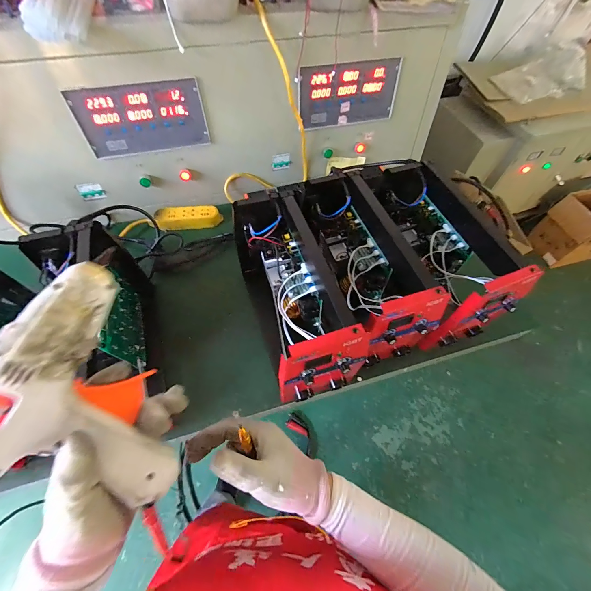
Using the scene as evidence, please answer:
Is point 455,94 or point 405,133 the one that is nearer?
point 405,133

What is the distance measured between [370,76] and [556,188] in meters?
1.797

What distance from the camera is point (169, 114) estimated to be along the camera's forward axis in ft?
2.164

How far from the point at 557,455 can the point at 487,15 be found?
211.2 centimetres

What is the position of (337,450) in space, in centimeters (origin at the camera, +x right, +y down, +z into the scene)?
(19.7, 72.0, 132.7)

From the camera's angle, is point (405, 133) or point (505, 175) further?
point (505, 175)

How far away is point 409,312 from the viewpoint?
46.0 centimetres

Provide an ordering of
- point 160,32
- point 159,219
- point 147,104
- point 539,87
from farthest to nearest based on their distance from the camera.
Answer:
point 539,87, point 159,219, point 147,104, point 160,32

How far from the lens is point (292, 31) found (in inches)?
24.09

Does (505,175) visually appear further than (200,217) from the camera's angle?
Yes

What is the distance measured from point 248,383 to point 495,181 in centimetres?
172.3

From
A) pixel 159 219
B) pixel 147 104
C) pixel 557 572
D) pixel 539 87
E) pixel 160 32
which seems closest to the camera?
pixel 160 32

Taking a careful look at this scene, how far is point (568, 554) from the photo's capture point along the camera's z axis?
1.082 m

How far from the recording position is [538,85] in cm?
147.1

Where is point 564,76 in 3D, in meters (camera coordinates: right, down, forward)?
(1.380, -1.126, 1.464)

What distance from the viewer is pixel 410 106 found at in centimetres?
82.8

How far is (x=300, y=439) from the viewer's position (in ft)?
4.318

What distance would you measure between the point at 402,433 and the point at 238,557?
1229 mm

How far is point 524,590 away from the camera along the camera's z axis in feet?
3.607

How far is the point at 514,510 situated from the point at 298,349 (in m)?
1.458

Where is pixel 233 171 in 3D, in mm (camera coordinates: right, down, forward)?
(-173, -347, 798)

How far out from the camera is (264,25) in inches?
23.06

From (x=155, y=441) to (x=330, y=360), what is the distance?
0.261 m
